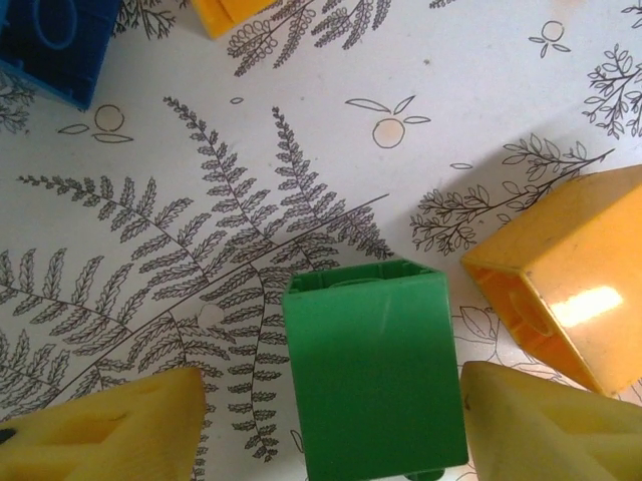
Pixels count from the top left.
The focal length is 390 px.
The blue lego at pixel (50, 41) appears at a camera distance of 9 centimetres.
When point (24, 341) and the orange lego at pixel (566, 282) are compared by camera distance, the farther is point (24, 341).
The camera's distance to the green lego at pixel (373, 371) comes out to 7 centimetres.
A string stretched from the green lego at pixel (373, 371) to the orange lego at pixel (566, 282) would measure 4 centimetres.
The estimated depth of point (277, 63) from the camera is 10 centimetres.
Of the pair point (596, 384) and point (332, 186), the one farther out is point (332, 186).
